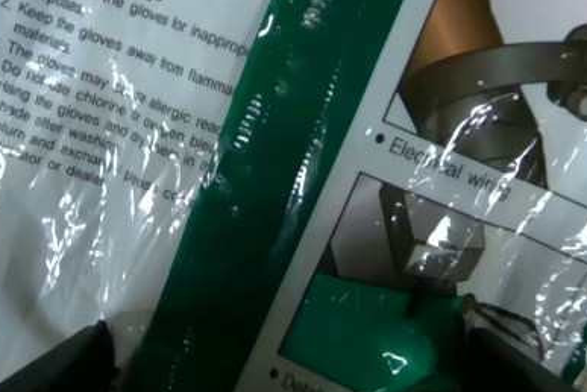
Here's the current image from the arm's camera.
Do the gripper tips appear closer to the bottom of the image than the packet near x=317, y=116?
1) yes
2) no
1)
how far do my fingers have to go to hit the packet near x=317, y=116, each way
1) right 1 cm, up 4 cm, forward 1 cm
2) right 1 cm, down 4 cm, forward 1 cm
1)
